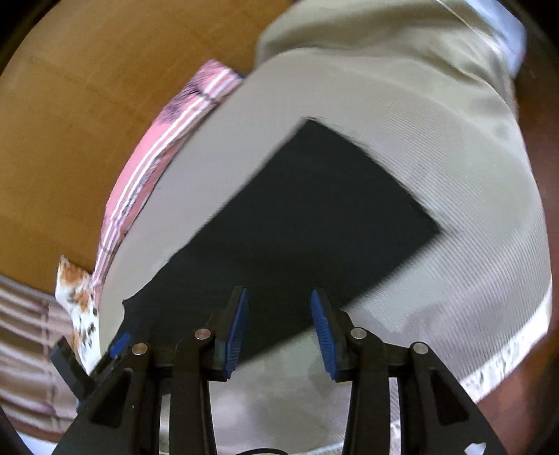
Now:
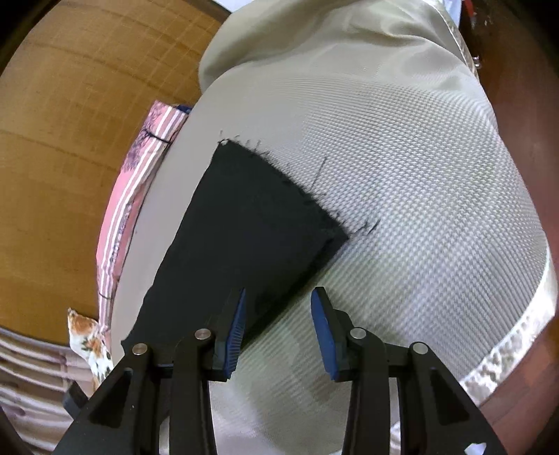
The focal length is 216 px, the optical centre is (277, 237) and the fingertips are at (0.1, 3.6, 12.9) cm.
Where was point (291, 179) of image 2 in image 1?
[389, 173]
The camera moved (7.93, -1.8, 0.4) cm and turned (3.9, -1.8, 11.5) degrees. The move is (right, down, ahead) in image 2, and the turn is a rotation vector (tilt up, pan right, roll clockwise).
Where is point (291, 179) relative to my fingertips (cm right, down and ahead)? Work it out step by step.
Match in image 1: (389, 173)
Lens distortion: too large to triangulate
Estimated depth ~ 15.7 cm
Right of the camera ~ 1.1 cm
Down from the camera ~ -4.4 cm
Offset = (right, down, depth) - fingertips = (1.1, -4.4, 15.7) - (0.1, 3.6, 12.9) = (1.0, -8.0, 2.8) cm
Between the fingers? no
